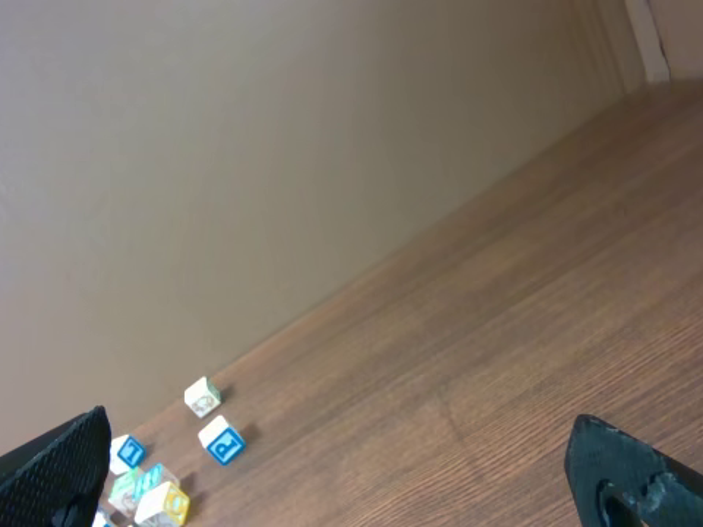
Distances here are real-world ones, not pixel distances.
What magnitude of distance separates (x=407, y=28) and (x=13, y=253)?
54.3 centimetres

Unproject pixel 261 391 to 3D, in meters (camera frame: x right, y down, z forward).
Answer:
(-0.101, 0.144, 0.530)

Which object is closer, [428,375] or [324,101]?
[428,375]

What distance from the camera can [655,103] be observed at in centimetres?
58.8

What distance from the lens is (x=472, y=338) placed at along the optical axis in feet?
1.342

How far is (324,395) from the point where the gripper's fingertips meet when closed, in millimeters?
377

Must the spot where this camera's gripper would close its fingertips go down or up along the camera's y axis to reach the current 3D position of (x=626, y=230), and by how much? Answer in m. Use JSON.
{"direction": "up", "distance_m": 0.063}

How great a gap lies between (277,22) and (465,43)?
231 mm

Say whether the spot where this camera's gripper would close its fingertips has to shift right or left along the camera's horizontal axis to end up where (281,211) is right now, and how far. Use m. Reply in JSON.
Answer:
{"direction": "left", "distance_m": 0.086}

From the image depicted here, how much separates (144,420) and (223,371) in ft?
0.441

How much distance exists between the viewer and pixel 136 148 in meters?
0.545

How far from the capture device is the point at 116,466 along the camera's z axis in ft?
1.776

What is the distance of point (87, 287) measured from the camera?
0.578m

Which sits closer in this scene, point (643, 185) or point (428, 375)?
point (428, 375)

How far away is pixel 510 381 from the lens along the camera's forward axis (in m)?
0.346

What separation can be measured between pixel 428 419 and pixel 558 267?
18.3 centimetres

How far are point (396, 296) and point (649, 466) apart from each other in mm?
468

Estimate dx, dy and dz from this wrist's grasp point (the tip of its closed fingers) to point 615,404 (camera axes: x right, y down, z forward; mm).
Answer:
(161, 50, 192)

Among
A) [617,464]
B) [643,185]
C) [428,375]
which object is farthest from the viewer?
[643,185]

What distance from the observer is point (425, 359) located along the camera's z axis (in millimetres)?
420

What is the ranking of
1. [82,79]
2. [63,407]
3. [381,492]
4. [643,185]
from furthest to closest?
[63,407]
[82,79]
[643,185]
[381,492]

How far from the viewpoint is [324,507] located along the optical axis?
0.343 metres

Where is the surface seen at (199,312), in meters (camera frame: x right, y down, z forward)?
(-0.199, 0.064, 0.617)

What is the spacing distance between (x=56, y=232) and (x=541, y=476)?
56.0 cm

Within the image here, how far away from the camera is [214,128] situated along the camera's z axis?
0.557 metres

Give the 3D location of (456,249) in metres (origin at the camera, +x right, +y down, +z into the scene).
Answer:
(0.122, -0.016, 0.558)

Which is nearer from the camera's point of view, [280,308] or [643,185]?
[643,185]
